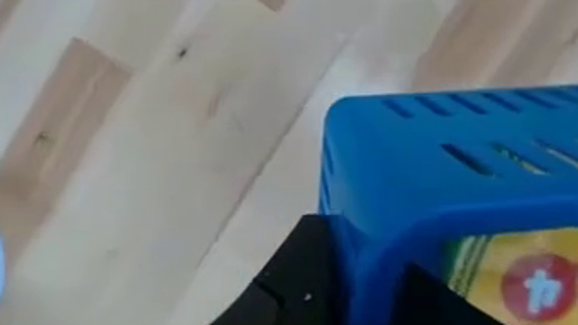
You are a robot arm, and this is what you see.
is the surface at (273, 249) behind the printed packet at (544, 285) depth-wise Yes.
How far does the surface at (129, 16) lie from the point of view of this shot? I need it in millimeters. 307 mm.
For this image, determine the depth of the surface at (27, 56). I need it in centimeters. 30.2 cm.
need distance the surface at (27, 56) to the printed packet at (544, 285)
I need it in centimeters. 28.1 cm.
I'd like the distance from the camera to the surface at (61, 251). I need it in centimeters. 32.6 cm.
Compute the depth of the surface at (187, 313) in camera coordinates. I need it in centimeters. 34.5 cm.
